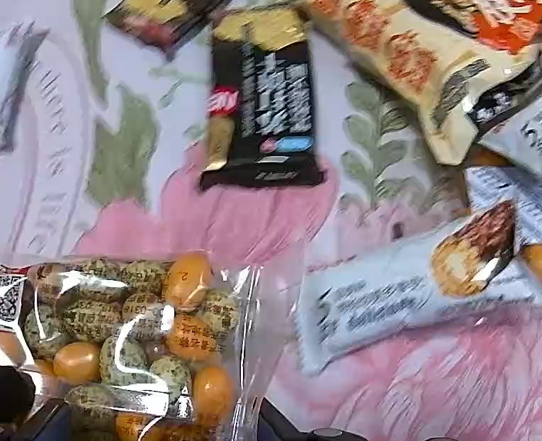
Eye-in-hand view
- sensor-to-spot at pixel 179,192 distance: 256 mm
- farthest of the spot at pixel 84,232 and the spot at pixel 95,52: The spot at pixel 95,52
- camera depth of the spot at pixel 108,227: 256 mm
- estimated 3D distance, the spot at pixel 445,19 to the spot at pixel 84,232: 209 mm
